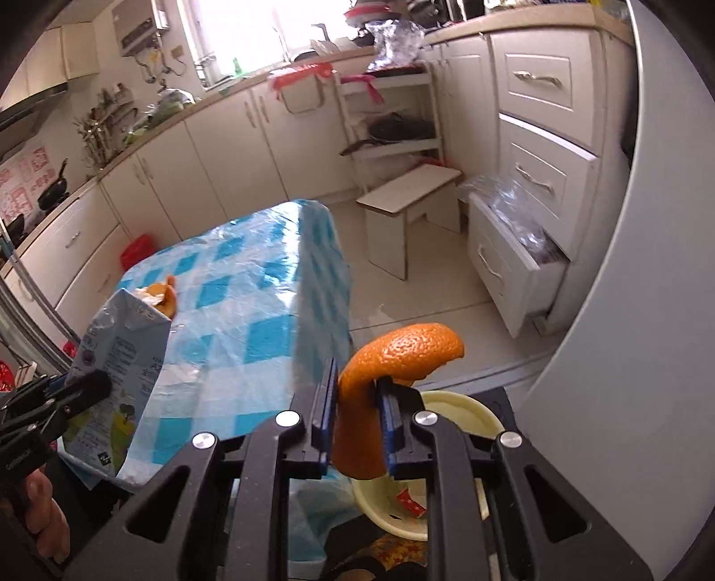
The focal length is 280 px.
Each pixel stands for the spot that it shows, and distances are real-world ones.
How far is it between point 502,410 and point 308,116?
1.315 metres

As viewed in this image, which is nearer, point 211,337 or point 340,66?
point 211,337

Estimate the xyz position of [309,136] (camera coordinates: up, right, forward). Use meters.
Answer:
(0.755, -0.222, 1.103)

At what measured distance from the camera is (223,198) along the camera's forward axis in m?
1.278

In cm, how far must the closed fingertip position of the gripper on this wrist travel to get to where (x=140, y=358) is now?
13.9

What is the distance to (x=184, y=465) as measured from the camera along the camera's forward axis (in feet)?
0.172

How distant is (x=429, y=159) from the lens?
98.6 centimetres

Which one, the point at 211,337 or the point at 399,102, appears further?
the point at 399,102

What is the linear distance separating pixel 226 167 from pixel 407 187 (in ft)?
3.062

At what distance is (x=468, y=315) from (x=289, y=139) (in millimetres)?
1074

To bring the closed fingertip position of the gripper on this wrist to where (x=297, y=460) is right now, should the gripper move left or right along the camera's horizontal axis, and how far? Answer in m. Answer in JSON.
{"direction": "left", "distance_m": 0.017}

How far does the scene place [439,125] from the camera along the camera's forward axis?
2.950 ft

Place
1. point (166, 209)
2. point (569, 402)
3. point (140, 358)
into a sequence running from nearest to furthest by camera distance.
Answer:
point (140, 358), point (569, 402), point (166, 209)

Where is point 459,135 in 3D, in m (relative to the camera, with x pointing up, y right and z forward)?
(0.564, 0.351, 0.776)

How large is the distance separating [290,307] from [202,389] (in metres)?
0.136

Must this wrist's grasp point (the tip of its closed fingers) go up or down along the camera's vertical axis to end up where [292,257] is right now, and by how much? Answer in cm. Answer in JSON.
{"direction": "up", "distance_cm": 9.6}

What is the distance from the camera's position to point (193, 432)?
0.213m

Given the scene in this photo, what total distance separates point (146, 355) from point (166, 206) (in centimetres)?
157.1

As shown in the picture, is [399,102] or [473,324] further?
[399,102]

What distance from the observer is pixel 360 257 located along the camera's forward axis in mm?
1047

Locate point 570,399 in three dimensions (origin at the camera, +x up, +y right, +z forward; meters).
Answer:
(-0.143, 0.305, 0.286)

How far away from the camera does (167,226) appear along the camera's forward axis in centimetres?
132.4

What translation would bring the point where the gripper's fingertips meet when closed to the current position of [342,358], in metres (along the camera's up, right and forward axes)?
(-0.078, -0.031, 0.405)

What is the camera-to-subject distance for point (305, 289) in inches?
13.96

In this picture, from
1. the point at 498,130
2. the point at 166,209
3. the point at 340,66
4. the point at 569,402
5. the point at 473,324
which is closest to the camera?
the point at 569,402

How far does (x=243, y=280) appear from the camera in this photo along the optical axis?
0.368 meters

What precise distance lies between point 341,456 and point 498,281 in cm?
61.9
